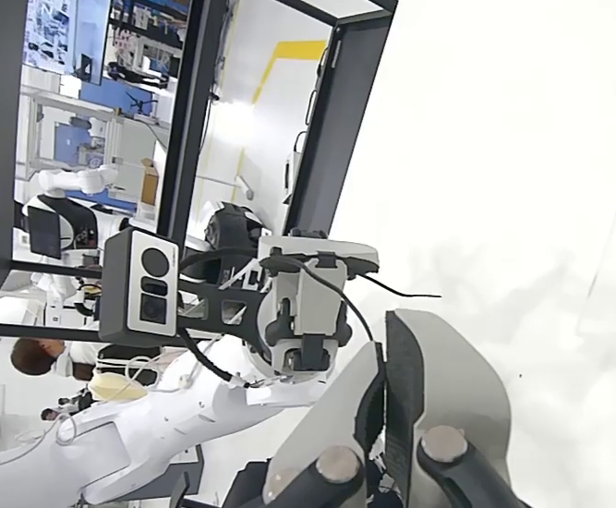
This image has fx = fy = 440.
Say the depth of the surface at x=561, y=67.
A) 9 cm B) 31 cm C) 17 cm D) 5 cm
B) 31 cm
Which of the surface at x=564, y=452 or the surface at x=337, y=236 is the shorter distance from the camera?
A) the surface at x=337, y=236 B) the surface at x=564, y=452
B) the surface at x=564, y=452
Compute the depth difference, the surface at x=314, y=42 minus the surface at x=578, y=87.
A) 233 cm B) 470 cm C) 950 cm
A) 233 cm
Which of the two, the surface at x=500, y=105 or the surface at x=357, y=199, is further from the camera?
A) the surface at x=357, y=199 B) the surface at x=500, y=105
A) the surface at x=357, y=199
If I drew a straight line from the surface at x=561, y=67 to the surface at x=500, y=105, how long would it be?
A) 4 cm B) 2 cm C) 6 cm
C) 6 cm
